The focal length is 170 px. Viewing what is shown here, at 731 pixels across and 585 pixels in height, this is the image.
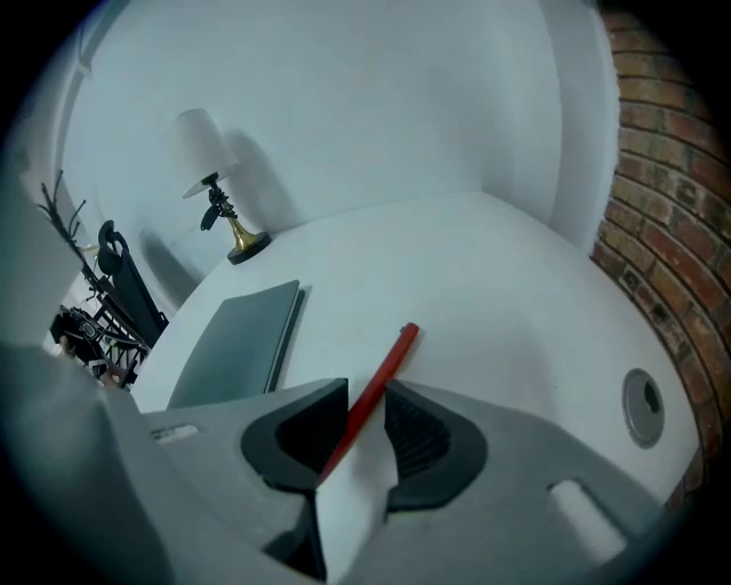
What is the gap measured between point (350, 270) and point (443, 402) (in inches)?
7.74

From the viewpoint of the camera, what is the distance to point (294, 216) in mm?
456

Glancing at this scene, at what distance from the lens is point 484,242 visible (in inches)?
8.53

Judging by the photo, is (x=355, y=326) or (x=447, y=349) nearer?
(x=447, y=349)

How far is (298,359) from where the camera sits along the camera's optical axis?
15.2cm

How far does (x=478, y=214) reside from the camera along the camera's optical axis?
286 mm

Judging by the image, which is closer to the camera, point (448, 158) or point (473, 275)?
point (473, 275)

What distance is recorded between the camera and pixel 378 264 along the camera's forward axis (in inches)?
9.17

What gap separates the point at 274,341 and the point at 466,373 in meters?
0.176

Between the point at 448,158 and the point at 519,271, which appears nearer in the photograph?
the point at 519,271

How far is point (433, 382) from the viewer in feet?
0.370

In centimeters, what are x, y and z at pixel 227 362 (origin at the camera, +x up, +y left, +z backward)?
(-7.9, 15.4, -15.3)

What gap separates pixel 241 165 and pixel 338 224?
33.7 cm

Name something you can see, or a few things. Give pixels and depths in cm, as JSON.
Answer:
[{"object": "red pencil", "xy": [384, 365], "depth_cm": 12.8}, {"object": "notebook", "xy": [235, 344], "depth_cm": 17.1}]

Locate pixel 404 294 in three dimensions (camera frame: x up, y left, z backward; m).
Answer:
(-0.003, -0.041, -0.182)

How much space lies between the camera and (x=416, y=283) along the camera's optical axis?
18.9 centimetres

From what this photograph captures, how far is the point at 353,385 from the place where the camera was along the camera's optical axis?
4.90 inches

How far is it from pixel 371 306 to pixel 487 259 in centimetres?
15.8
